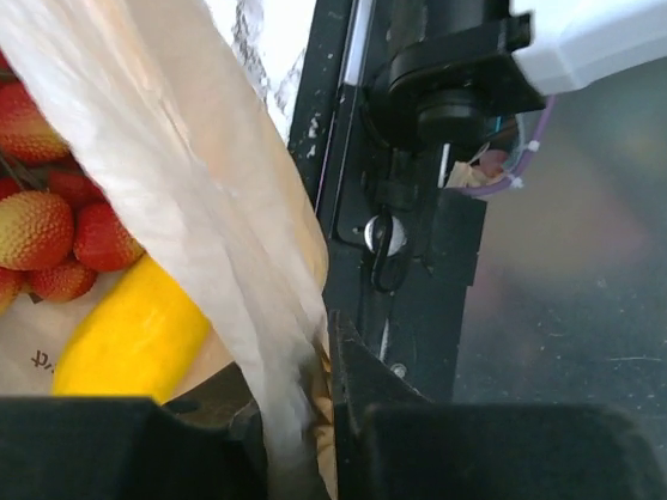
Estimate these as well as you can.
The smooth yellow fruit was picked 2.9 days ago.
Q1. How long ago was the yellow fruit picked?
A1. 2.9 days ago

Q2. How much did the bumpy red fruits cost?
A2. The photo can't tell me what they cost.

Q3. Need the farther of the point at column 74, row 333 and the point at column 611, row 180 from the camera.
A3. the point at column 611, row 180

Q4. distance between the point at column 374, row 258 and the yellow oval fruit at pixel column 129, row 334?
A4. 6.4 in

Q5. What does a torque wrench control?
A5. How tightly a fastener is turned

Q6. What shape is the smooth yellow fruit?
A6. It is a long, rounded oval.

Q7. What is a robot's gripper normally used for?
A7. Grasping and holding objects

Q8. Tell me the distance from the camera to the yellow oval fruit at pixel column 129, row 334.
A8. 9.2 in

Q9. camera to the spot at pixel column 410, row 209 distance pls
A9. 13.0 in

